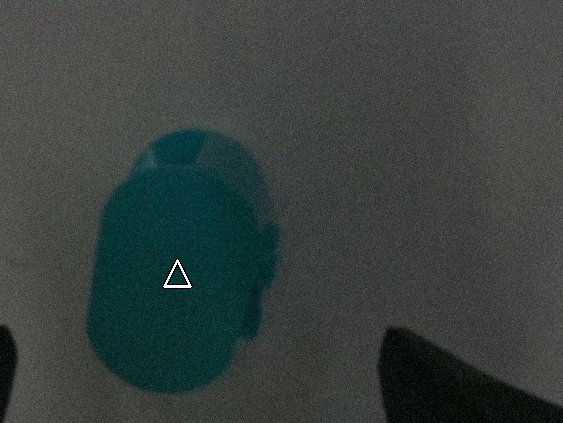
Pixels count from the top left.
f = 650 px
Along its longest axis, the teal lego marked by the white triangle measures 6.7 centimeters.
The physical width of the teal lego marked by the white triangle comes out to 4.2 centimeters.
